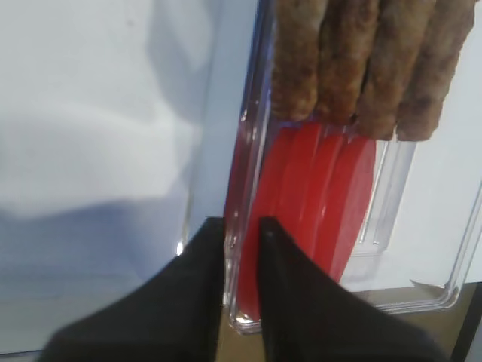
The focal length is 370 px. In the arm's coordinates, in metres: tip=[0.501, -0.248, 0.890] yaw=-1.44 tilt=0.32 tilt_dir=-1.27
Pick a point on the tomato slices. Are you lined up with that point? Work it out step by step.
Tomato slices: pixel (317, 197)
Where the gripper would land: (202, 184)
Offset right in the picture ~ 0.032 m
Offset up in the picture ~ 0.011 m (measured parallel to the ground, though from here the point appears below the landing spot)
Picture right, in the arm's axes = (cos(yaw), sin(yaw)) = (cos(-1.44), sin(-1.44)) = (0.130, -0.991)
Picture up, in the arm's axes = (-sin(yaw), cos(yaw)) = (0.991, 0.130)
Move = offset right * picture right + offset up * picture up = 0.032 * (0.130, -0.991) + 0.011 * (0.991, 0.130) = (0.015, -0.030) m
Goal = tip + move = (0.501, -0.248) + (0.015, -0.030) = (0.516, -0.278) m
Length of the move = sqrt(0.015**2 + (-0.030)**2) = 0.034 m
Lined up (within 0.02 m)? 0.034 >= 0.02, so no
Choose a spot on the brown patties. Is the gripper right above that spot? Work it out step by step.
Brown patties: pixel (361, 59)
Where the gripper would land: (202, 184)
Offset right in the picture ~ 0.038 m
Offset up in the picture ~ 0.060 m
Picture right, in the arm's axes = (cos(yaw), sin(yaw)) = (cos(-1.44), sin(-1.44)) = (0.130, -0.991)
Picture up, in the arm's axes = (-sin(yaw), cos(yaw)) = (0.991, 0.130)
Move = offset right * picture right + offset up * picture up = 0.038 * (0.130, -0.991) + 0.060 * (0.991, 0.130) = (0.064, -0.030) m
Goal = tip + move = (0.501, -0.248) + (0.064, -0.030) = (0.565, -0.278) m
Length of the move = sqrt(0.064**2 + (-0.030)**2) = 0.071 m
Lined up (within 0.02 m)? 0.071 >= 0.02, so no
